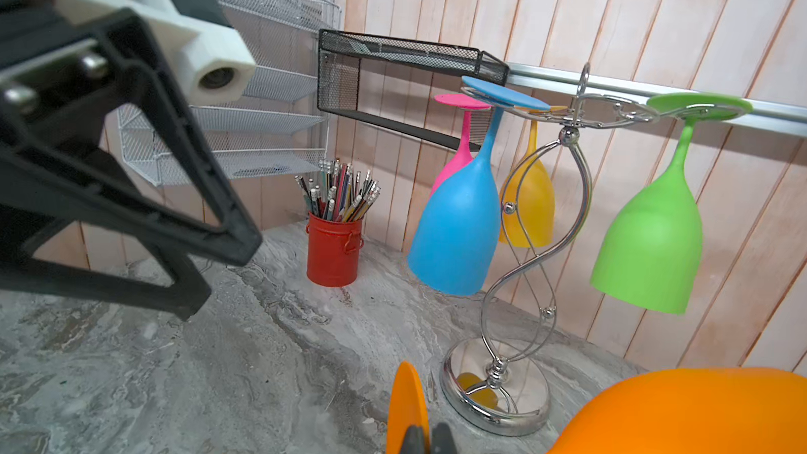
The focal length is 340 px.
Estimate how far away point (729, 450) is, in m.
0.11
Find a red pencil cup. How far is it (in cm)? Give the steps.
Pixel: (336, 241)
Endpoints: (329, 286), (336, 222)
Apparent size = √((336 - 329)² + (286 - 222)²) = 64 px
Actual size ≈ 11.2 cm
Depth = focal length × actual size / apparent size = 340 × 11.2 / 64 = 59.5 cm
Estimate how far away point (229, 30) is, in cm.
17.2
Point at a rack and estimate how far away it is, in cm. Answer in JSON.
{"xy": [268, 131], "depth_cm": 65.1}
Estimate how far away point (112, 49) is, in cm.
10.1
